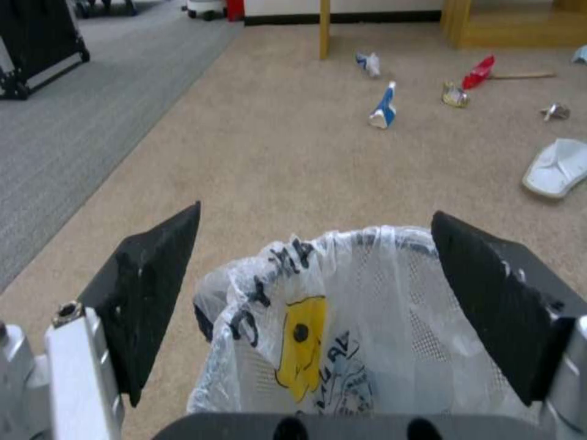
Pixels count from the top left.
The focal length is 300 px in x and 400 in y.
distance camera the surface at (143, 68)
Options: 1.54m | 6.68m | 3.20m
Answer: 1.54m
checking depth order, the surface at (423, 90) or the surface at (305, 57) nearer the camera?
Options: the surface at (305, 57) | the surface at (423, 90)
Answer: the surface at (423, 90)
Would you say the surface at (140, 79) or the surface at (195, 53) is farther from the camera?
Options: the surface at (140, 79) | the surface at (195, 53)
Answer: the surface at (195, 53)
Tell me how far into the scene the surface at (42, 297) sits, measured from the camera.
Options: 0.30m | 0.58m | 1.12m | 2.17m
Answer: 0.58m
